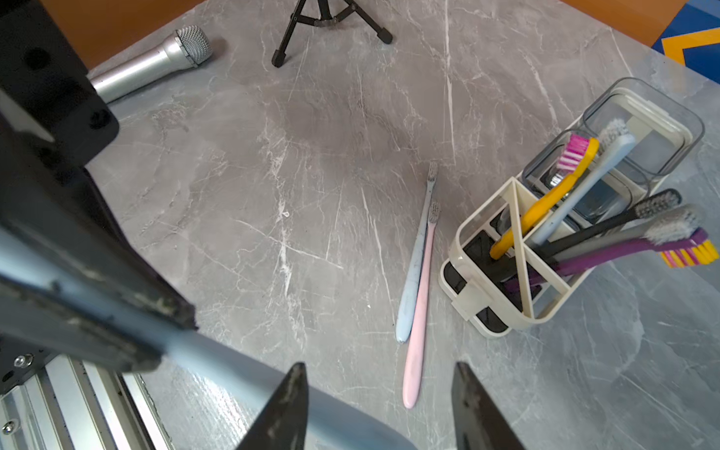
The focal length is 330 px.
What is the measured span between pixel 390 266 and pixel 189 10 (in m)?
0.523

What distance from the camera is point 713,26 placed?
1.198 feet

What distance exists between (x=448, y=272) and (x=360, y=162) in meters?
0.160

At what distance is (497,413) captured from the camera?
7.6 centimetres

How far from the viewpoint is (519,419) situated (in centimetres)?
29.4

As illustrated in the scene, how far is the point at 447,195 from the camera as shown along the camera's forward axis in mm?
373

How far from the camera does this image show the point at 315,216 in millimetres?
382

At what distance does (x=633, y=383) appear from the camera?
29.2 centimetres

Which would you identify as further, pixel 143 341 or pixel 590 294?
pixel 590 294

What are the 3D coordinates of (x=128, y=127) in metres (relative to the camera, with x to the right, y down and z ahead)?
(-0.311, -0.125, 0.459)

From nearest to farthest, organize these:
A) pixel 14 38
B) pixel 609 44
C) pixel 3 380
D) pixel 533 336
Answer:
1. pixel 14 38
2. pixel 533 336
3. pixel 3 380
4. pixel 609 44

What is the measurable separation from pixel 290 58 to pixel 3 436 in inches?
18.93

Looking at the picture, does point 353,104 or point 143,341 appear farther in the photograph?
point 353,104

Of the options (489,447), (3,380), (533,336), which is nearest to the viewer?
(489,447)

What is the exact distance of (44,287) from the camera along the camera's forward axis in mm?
68

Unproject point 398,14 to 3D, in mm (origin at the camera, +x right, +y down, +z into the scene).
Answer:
(60, -305, 485)

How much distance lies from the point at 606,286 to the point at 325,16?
0.469m

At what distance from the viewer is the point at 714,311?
0.302 metres

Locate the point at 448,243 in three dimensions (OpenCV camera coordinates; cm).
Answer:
(9.6, 1.7, 35.4)

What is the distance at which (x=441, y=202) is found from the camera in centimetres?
37.0

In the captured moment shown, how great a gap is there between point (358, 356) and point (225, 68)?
1.351ft

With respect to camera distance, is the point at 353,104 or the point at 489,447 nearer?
the point at 489,447

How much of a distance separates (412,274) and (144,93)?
1.467ft
